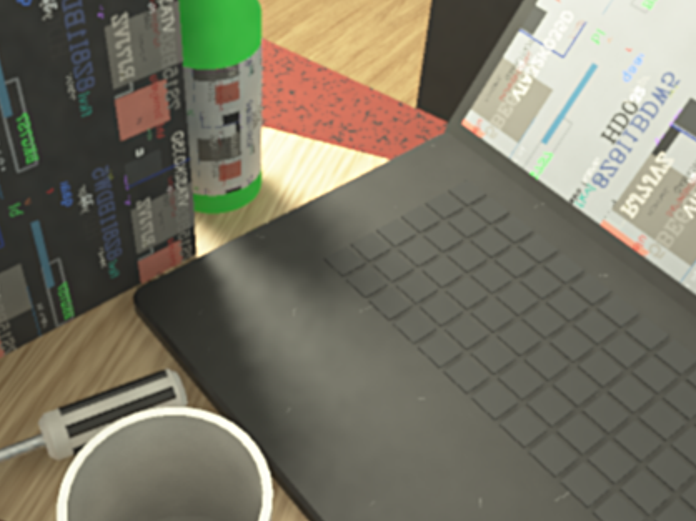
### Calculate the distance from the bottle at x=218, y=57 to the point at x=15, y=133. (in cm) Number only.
12.0

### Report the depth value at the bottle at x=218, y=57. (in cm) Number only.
46.2

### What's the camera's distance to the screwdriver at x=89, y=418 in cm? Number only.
41.3

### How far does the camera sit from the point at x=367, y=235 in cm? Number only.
51.8

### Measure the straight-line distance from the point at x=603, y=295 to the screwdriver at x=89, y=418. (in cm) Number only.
27.4

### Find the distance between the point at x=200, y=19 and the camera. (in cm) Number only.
44.9

